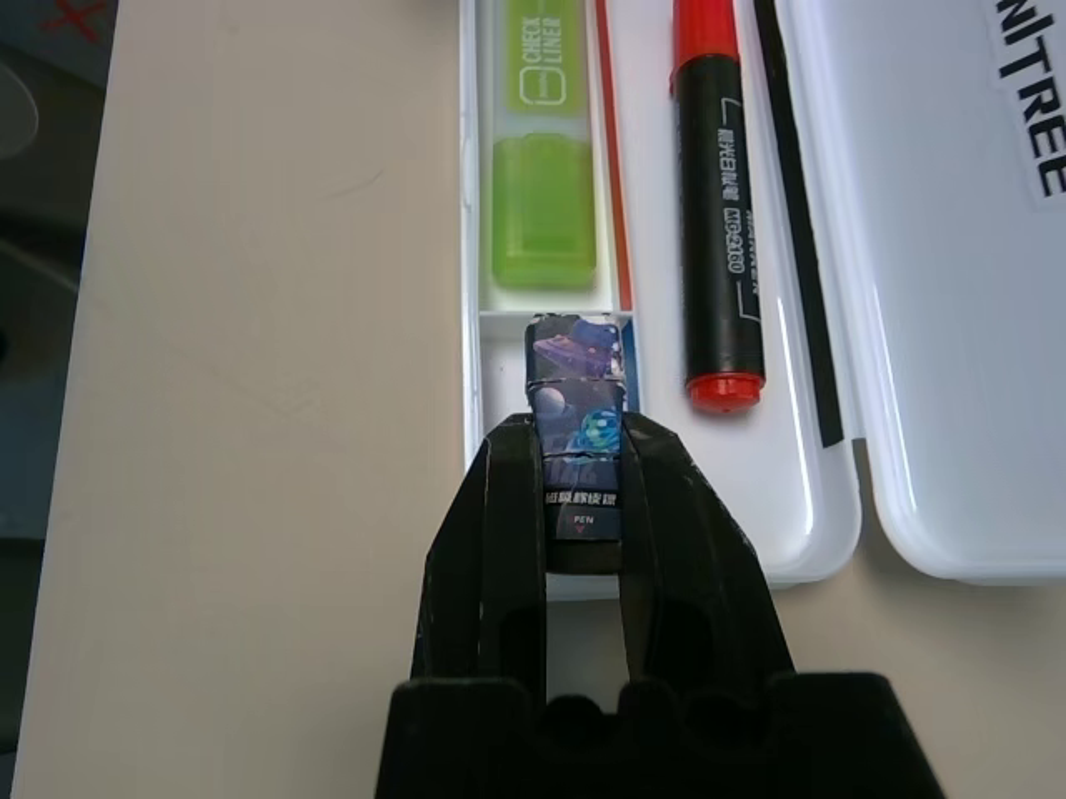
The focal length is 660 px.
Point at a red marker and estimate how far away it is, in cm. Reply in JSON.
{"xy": [720, 267], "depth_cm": 15.7}
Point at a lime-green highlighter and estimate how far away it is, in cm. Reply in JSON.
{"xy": [538, 217], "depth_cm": 15.4}
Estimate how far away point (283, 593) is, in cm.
15.3
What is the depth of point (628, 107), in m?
0.19
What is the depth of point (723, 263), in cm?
15.7
